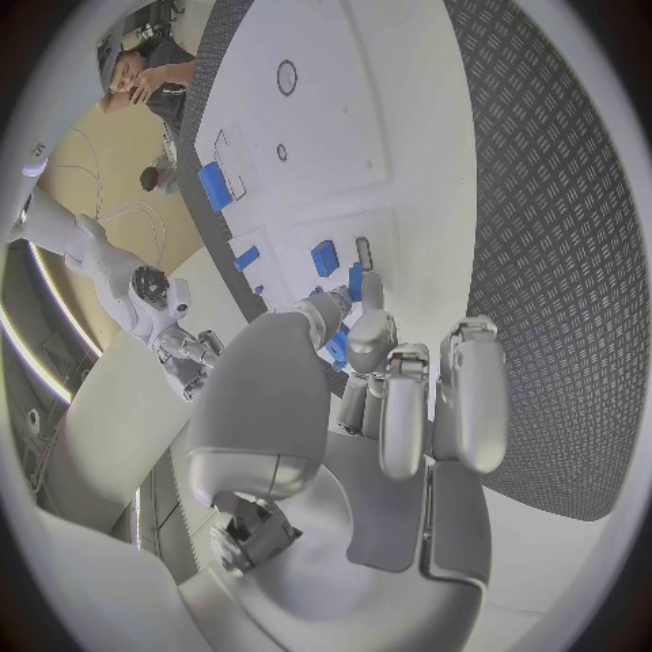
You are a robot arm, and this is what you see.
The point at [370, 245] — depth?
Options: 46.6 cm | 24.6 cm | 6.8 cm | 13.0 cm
13.0 cm
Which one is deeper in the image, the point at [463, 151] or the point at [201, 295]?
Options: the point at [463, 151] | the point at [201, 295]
the point at [201, 295]
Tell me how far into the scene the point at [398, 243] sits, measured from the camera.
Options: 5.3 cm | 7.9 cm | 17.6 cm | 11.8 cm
11.8 cm
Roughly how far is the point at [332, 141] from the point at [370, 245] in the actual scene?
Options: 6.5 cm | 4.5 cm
6.5 cm
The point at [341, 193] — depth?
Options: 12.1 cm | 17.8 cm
12.1 cm
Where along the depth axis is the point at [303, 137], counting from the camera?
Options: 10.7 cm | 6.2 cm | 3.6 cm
10.7 cm
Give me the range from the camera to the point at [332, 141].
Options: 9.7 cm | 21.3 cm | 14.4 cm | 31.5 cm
9.7 cm
